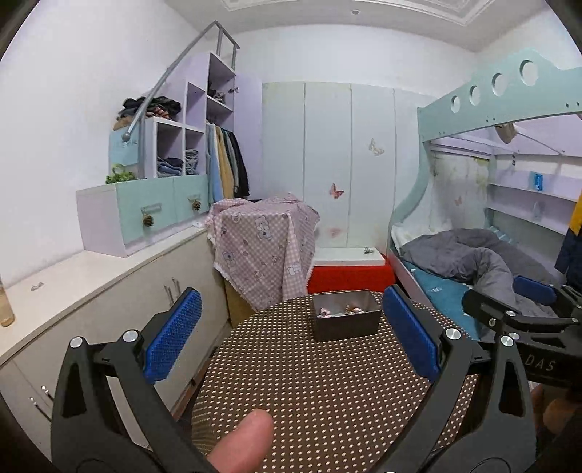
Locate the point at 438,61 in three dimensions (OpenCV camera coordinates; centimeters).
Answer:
(145.6, -162.9, 141.3)

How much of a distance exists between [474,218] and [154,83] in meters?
2.954

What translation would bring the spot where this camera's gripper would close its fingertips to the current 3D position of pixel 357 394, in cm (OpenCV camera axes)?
(10.7, 24.2, 15.0)

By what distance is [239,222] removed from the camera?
1218 mm

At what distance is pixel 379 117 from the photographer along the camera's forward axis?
1.638 meters

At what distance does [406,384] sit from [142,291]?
0.826 m

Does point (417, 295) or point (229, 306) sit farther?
point (229, 306)

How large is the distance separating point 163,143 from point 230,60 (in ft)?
3.878

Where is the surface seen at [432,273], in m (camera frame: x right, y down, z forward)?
(0.901, 0.308, 1.219)

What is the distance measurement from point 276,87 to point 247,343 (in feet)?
6.208

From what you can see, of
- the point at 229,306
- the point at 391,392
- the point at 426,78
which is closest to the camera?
the point at 391,392

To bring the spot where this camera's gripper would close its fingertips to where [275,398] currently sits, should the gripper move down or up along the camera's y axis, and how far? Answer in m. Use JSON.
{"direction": "down", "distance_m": 0.245}

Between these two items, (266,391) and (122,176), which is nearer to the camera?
(266,391)

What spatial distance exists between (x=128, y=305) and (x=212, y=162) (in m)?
1.009

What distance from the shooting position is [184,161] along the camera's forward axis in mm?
1079

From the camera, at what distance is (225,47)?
154.8cm

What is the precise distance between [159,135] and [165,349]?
1305 mm

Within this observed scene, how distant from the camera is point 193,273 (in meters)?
1.015

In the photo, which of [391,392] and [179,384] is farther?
[179,384]

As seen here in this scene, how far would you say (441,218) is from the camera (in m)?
1.742

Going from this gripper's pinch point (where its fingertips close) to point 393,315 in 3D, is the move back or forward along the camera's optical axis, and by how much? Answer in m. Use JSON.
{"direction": "back", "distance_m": 0.035}

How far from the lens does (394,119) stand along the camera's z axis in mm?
1622

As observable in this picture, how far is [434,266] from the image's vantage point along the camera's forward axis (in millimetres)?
1222

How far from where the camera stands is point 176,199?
3.345ft

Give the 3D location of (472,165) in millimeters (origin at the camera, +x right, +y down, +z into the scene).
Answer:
(1722, -574, 1583)

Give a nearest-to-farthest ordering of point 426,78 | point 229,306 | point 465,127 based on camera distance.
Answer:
point 465,127
point 229,306
point 426,78

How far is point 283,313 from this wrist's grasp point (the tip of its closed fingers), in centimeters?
44.2
